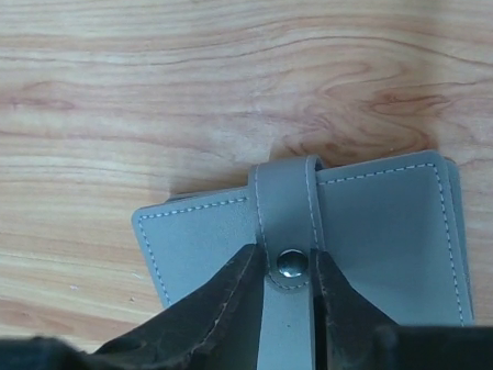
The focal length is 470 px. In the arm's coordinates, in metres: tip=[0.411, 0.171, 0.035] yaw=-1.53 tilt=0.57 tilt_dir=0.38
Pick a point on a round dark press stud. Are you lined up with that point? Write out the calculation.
Round dark press stud: pixel (293, 260)
Going straight down, the gripper lands at: (285, 257)
Gap right in the picture ≈ 0.004 m
Gap up in the picture ≈ 0.000 m
Picture right, in the arm's axes = (cos(yaw), sin(yaw)) = (cos(-1.53), sin(-1.53)) = (0.041, -0.999)
Picture up, in the arm's axes = (-sin(yaw), cos(yaw)) = (0.999, 0.041)
Move = gap right × picture right + gap up × picture up = 0.004 × (0.041, -0.999) + 0.000 × (0.999, 0.041) = (0.000, -0.004) m
New position = tip + move = (0.411, 0.171) + (0.000, -0.004) = (0.411, 0.167) m
Distance to move = √(0.000² + (-0.004)²) = 0.004 m
Lined up (within 0.02 m)? 0.004 < 0.02, so yes
